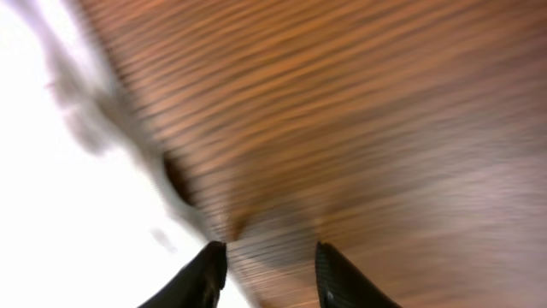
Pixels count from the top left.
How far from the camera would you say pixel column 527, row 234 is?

Pixel column 527, row 234 sits about 9.3 centimetres away.

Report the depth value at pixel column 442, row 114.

Approximately 8.4 centimetres.

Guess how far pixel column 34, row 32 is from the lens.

Approximately 8.9 centimetres.

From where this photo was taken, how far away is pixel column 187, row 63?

Its depth is about 8.5 centimetres.

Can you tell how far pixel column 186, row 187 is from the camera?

Approximately 9.8 centimetres.

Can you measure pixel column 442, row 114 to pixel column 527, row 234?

About 5.4 centimetres.

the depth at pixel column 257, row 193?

The camera is 9.6 centimetres from pixel column 257, row 193.

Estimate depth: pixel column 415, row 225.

About 9.5 centimetres.

